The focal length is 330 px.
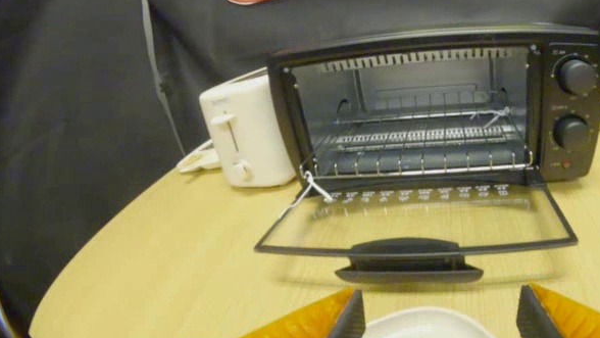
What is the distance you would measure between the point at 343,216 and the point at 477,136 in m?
0.197

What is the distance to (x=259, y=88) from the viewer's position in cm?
39.2

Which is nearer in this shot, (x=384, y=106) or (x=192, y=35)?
(x=384, y=106)

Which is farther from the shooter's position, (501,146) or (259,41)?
(259,41)

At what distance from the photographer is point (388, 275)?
0.220 m

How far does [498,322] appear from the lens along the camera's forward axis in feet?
0.549

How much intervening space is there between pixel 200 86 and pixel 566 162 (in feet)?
2.902

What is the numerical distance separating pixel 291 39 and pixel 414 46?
0.534 meters

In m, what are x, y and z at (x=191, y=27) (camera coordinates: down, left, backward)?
(-0.427, 0.355, -0.808)

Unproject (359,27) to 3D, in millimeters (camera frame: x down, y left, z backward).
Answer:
(-356, -105, -658)

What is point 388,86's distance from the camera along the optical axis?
0.500 m

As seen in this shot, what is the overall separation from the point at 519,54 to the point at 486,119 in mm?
162

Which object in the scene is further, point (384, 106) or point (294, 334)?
point (384, 106)

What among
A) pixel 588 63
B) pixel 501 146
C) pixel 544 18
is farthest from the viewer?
pixel 544 18

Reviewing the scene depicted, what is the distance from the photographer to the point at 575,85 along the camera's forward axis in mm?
194

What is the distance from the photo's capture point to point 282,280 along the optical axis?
11.31 inches

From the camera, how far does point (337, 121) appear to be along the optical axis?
442 millimetres

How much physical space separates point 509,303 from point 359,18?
0.683 metres

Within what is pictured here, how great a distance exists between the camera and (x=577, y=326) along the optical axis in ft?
0.231

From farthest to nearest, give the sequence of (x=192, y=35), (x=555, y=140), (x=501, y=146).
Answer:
(x=192, y=35) > (x=501, y=146) > (x=555, y=140)

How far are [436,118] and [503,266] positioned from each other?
28.0cm

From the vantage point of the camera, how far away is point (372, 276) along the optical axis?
228mm

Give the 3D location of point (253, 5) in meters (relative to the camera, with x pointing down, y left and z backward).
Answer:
(-0.447, 0.162, -0.726)
